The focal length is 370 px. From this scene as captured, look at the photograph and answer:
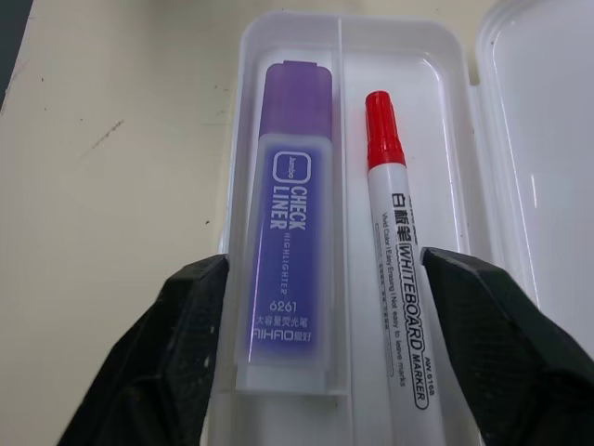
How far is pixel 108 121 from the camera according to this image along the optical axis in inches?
5.69

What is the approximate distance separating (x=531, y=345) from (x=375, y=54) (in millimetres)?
129

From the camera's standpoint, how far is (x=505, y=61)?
13.5 cm

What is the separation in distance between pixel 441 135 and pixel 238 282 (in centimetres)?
9.6

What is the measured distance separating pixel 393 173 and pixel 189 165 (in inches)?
2.96

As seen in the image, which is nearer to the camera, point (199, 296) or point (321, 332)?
point (199, 296)

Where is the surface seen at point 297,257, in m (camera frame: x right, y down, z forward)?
(0.002, 0.011, 0.112)

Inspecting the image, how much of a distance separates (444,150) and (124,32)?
14.4 cm

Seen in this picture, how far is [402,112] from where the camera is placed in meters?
0.145

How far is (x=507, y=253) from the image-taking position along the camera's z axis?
0.399 ft

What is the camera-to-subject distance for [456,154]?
139mm

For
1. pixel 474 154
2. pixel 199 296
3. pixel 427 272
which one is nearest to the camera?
pixel 199 296

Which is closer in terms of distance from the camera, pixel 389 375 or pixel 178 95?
pixel 389 375

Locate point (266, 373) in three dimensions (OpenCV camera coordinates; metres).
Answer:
(-0.007, 0.042, 0.103)

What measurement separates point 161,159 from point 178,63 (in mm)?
45

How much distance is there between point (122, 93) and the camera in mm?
148

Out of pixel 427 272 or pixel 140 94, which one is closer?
pixel 427 272

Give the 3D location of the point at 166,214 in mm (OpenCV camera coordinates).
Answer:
(-46, -3, 133)

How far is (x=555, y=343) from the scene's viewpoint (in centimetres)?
6.1

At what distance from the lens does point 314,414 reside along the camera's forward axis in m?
0.110

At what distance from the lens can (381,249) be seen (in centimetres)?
11.9

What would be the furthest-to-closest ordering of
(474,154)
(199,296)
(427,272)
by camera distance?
(474,154) → (427,272) → (199,296)
